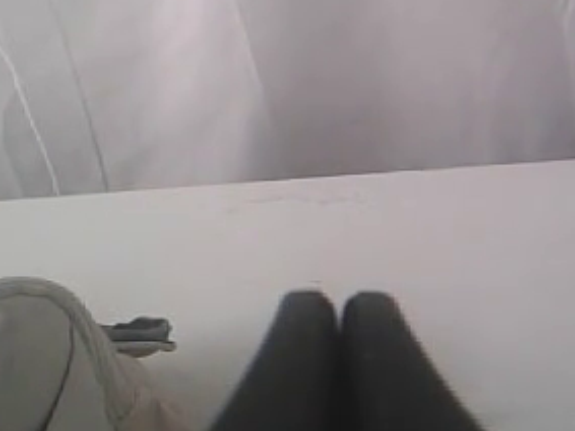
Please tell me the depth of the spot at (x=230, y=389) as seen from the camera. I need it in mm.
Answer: 609 mm
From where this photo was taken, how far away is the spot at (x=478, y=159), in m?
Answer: 0.862 m
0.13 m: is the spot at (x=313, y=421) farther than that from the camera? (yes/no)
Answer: no
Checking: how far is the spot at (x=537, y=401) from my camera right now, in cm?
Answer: 54.5 cm
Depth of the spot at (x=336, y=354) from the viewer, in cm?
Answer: 10.2 cm
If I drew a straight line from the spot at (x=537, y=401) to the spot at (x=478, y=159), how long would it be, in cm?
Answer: 35.1 cm
